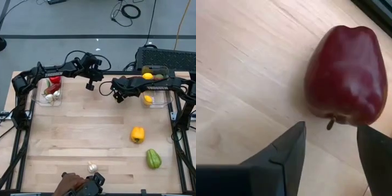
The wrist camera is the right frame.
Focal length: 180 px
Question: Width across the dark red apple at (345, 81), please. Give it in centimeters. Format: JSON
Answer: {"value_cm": 6.6}

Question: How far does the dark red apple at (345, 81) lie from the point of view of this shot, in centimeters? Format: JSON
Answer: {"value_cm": 12.8}

